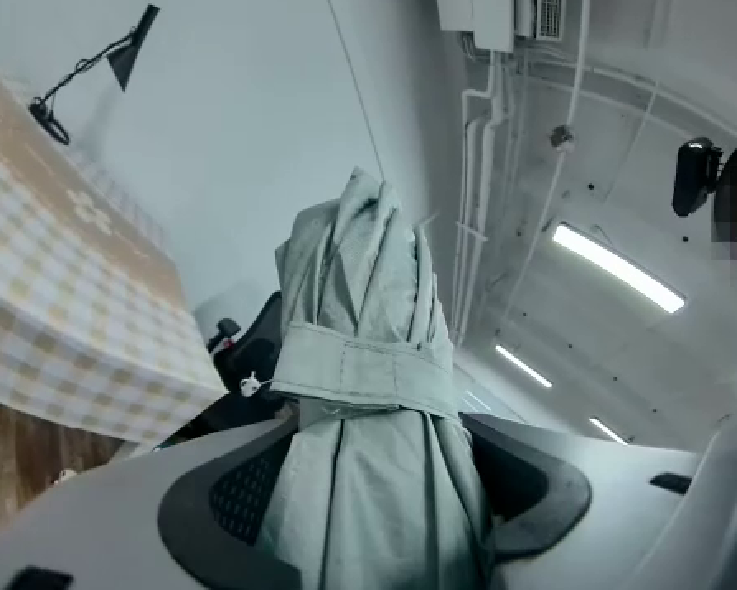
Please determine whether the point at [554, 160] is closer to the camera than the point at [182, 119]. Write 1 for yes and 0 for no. 0
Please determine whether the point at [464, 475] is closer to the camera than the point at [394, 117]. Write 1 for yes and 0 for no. 1
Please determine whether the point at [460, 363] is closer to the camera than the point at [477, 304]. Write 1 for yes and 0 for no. 0
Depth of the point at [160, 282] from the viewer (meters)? about 0.5 m
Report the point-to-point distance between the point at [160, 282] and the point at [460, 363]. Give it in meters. about 4.0 m
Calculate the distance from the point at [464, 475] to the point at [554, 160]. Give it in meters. about 2.4 m
